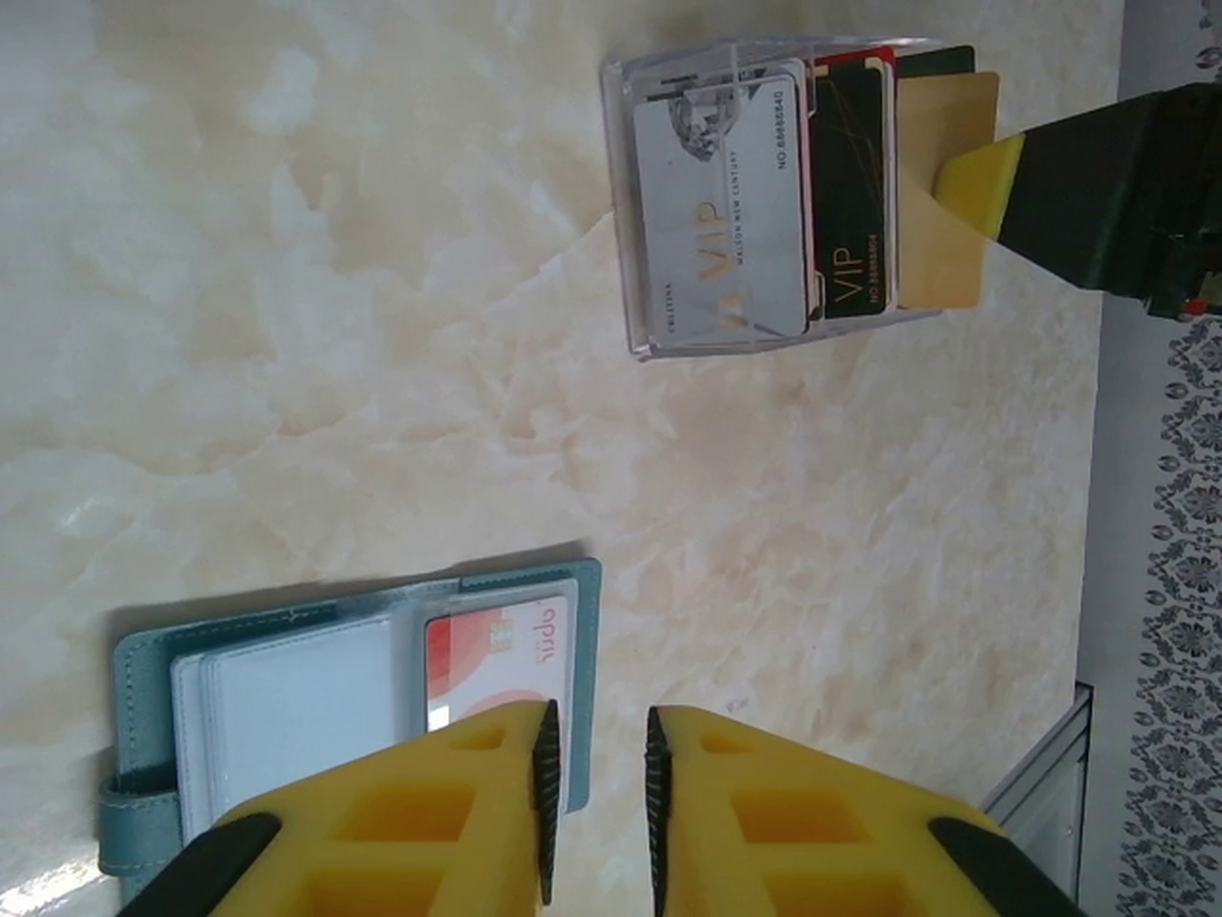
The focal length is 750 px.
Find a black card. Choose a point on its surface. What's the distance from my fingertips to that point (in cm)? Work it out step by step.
Where the fingertips would meet: at (604, 739), depth ≈ 9.4 cm
Black card: at (850, 90), depth ≈ 26.1 cm
Ahead = object depth - fingertip depth = 26.1 - 9.4 = 16.7 cm
Right of the fingertips ≈ 8.7 cm
Down from the fingertips ≈ -16.5 cm
Distance = √(ahead² + right² + down²) = √(16.7² + 8.7² + (-16.5)²) = 25.0 cm
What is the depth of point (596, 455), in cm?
28.8
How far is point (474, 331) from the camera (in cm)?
24.8
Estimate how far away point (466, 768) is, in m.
0.072
